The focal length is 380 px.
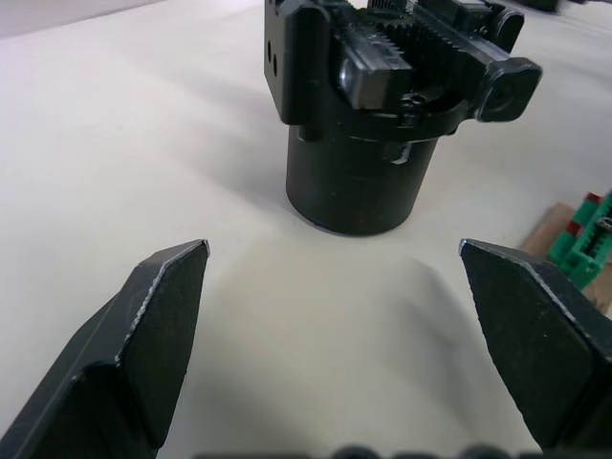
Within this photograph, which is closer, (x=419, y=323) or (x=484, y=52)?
(x=484, y=52)

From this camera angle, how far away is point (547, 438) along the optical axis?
2.60 inches

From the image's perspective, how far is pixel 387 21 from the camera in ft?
0.279

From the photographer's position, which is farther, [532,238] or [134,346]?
[532,238]

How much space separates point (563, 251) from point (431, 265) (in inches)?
1.59

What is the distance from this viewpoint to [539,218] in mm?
141

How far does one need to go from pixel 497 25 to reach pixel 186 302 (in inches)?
3.55

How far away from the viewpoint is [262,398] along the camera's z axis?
3.44 inches

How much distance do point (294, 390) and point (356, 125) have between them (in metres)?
0.063

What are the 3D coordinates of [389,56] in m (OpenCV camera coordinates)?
(0.016, -0.031, 0.071)

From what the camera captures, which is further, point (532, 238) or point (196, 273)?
point (532, 238)

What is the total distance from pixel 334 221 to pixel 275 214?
0.067 ft

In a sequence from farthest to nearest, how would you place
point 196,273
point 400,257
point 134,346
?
point 400,257 > point 196,273 > point 134,346

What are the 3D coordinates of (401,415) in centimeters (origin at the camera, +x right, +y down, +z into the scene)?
(2.2, 4.4, 8.7)

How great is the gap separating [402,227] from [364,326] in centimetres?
4.3

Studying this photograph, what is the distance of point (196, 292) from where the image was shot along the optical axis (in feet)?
0.295

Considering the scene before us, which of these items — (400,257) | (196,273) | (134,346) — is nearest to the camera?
(134,346)

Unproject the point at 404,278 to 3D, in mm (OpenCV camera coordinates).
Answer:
(30, 16, 115)

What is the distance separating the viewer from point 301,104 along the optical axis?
86 millimetres

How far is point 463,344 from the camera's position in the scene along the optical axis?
0.100m

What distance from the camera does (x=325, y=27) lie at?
0.074m

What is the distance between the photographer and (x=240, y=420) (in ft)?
0.273
